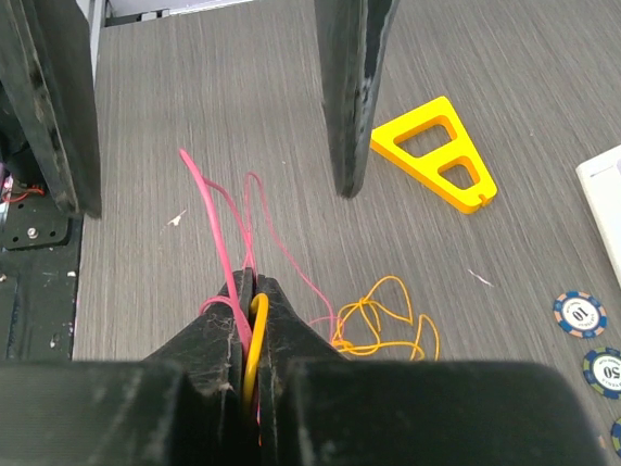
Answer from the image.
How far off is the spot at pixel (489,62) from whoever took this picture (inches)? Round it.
22
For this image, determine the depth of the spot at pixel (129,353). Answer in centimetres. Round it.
41
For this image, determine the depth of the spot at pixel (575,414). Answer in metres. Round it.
0.04
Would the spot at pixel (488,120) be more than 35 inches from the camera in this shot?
no
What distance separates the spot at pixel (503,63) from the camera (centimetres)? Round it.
55
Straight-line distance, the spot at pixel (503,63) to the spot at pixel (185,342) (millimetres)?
567
